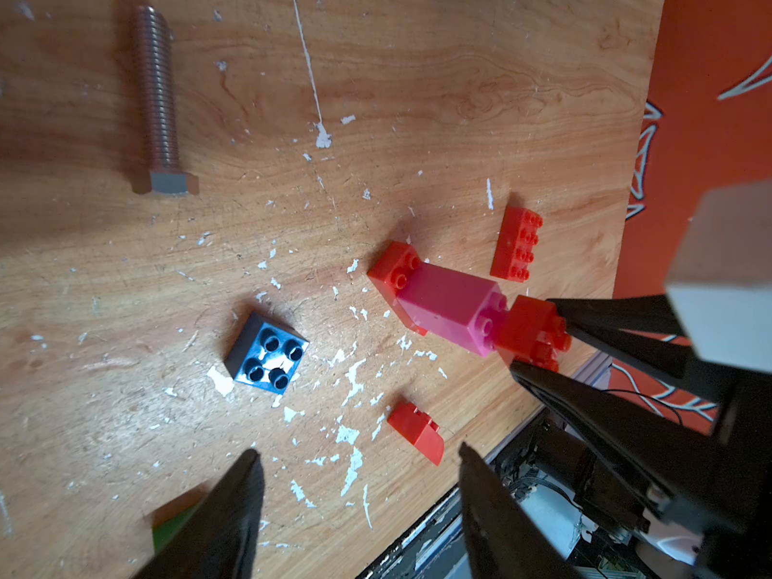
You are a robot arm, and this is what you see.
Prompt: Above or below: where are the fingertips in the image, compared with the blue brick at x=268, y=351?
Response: below

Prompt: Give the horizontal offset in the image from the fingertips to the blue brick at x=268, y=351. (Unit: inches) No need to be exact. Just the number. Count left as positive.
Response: 2

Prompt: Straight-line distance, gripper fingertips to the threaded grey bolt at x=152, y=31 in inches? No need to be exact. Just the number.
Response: 6

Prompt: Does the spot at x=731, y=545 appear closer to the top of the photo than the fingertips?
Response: no

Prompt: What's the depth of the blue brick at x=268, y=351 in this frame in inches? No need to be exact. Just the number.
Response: 7

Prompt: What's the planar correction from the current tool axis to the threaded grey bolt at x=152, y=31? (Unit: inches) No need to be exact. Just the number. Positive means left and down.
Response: (3, -4)

